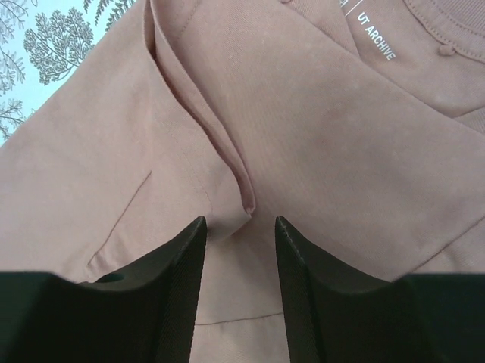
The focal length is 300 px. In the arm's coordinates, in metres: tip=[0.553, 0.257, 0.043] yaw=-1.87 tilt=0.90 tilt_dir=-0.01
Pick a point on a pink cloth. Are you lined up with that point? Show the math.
Pink cloth: at (239, 113)
Spot straight below the gripper: (248, 219)
Gap right in the picture ~ -0.008 m
Gap up in the picture ~ 0.059 m
Picture right, in the arm's axes = (cos(yaw), sin(yaw)) = (cos(-1.87), sin(-1.87)) = (-0.295, -0.956)
Picture up, in the arm's axes = (-sin(yaw), cos(yaw)) = (0.956, -0.295)
Move = gap right * picture right + gap up * picture up = -0.008 * (-0.295, -0.956) + 0.059 * (0.956, -0.295) = (0.059, -0.010) m
Goal = tip + move = (0.553, 0.257) + (0.059, -0.010) = (0.612, 0.247) m
Length of the move = sqrt(0.059**2 + (-0.010)**2) = 0.060 m
Lined up (within 0.02 m)? 0.060 >= 0.02, so no
